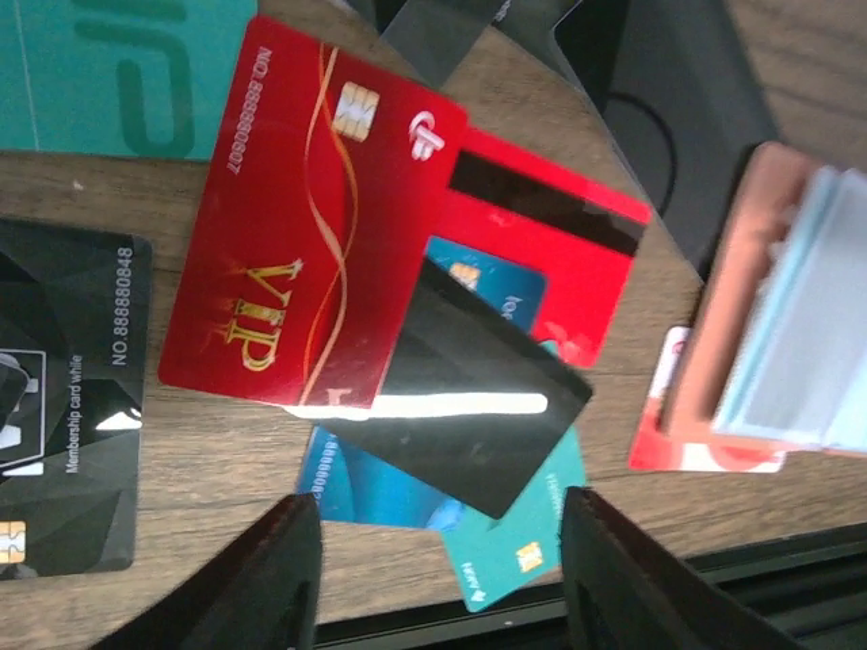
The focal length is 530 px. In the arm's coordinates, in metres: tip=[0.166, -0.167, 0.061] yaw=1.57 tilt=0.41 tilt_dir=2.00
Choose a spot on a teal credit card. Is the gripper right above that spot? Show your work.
Teal credit card: at (106, 77)
Going straight down, the gripper lands at: (366, 405)
Error right in the image ≈ -0.050 m
Error up in the image ≈ 0.081 m
Image right, in the arm's axes = (cos(yaw), sin(yaw)) = (cos(1.57), sin(1.57)) = (0.001, 1.000)
Image up, in the arm's axes = (-sin(yaw), cos(yaw)) = (-1.000, 0.001)
Move = error right × image right + error up × image up = -0.050 × (0.001, 1.000) + 0.081 × (-1.000, 0.001) = (-0.081, -0.050) m
New position = tip + move = (0.166, -0.167) + (-0.081, -0.050) = (0.085, -0.217) m
Distance to move = √((-0.081)² + (-0.050)²) = 0.095 m
Lined up (within 0.02 m)? 0.095 ≥ 0.02, so no
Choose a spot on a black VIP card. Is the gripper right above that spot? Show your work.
Black VIP card: at (73, 285)
Going straight down, the gripper lands at: (366, 405)
Error right in the image ≈ -0.063 m
Error up in the image ≈ 0.039 m
Image right, in the arm's axes = (cos(yaw), sin(yaw)) = (cos(1.57), sin(1.57)) = (0.001, 1.000)
Image up, in the arm's axes = (-sin(yaw), cos(yaw)) = (-1.000, 0.001)
Move = error right × image right + error up × image up = -0.063 × (0.001, 1.000) + 0.039 × (-1.000, 0.001) = (-0.039, -0.063) m
New position = tip + move = (0.166, -0.167) + (-0.039, -0.063) = (0.127, -0.230) m
Distance to move = √((-0.039)² + (-0.063)²) = 0.074 m
Lined up (within 0.02 m)? 0.074 ≥ 0.02, so no
